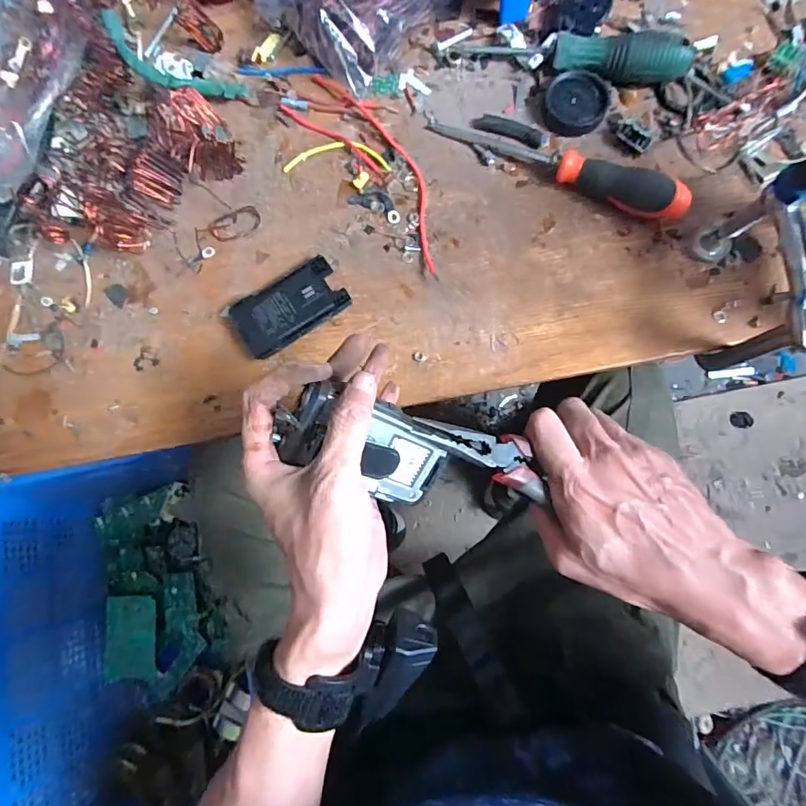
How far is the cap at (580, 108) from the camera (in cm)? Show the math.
Opposite edges: (541, 104), (610, 103)
Actual size across the line of sight ~ 5.7 cm
Apparent size = sqrt((610 - 541)**2 + (104 - 103)**2) = 69 px
Focal length ~ 470 px
Distance from the camera = focal length * actual size / apparent size = 470 * 5.7 / 69 = 38.8 cm
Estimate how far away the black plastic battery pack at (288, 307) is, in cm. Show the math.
Opposite edges: (231, 330), (332, 268)
Actual size across the line of sight ~ 9.6 cm
Apparent size = sqrt((332 - 231)**2 + (330 - 268)**2) = 119 px
Distance from the camera = focal length * actual size / apparent size = 470 * 9.6 / 119 = 37.9 cm
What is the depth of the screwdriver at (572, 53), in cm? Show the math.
Opposite edges: (448, 55), (696, 55)
Actual size across the line of sight ~ 20.6 cm
Apparent size = 696 - 448 = 248 px
Distance from the camera = focal length * actual size / apparent size = 470 * 20.6 / 248 = 39.0 cm
